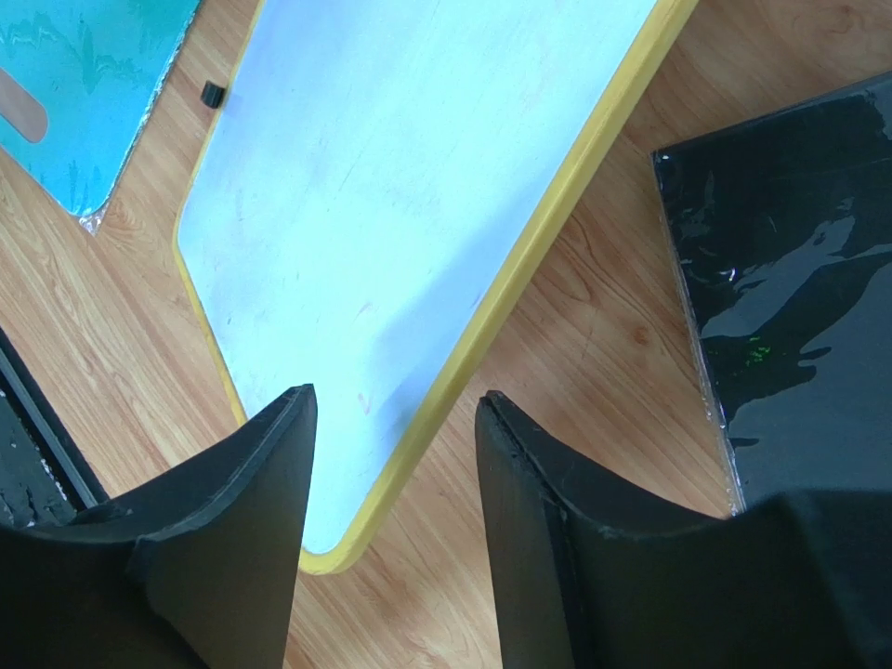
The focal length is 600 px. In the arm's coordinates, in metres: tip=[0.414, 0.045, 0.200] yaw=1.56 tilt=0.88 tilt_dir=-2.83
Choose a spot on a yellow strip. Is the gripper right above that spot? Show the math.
Yellow strip: pixel (659, 31)
Going straight down, the gripper lands at: (408, 394)
Gap right in the image ≈ 0.060 m
Gap up in the image ≈ 0.081 m
Image right, in the arm's axes = (cos(yaw), sin(yaw)) = (cos(1.56), sin(1.56)) = (0.011, 1.000)
Image up, in the arm's axes = (-sin(yaw), cos(yaw)) = (-1.000, 0.011)
Move = gap right × image right + gap up × image up = 0.060 × (0.011, 1.000) + 0.081 × (-1.000, 0.011) = (-0.080, 0.061) m
Goal = tip + move = (0.414, 0.045) + (-0.080, 0.061) = (0.334, 0.106) m
Length of the move = √((-0.080)² + 0.061²) = 0.101 m
Lined up (within 0.02 m)? 0.101 ≥ 0.02, so no
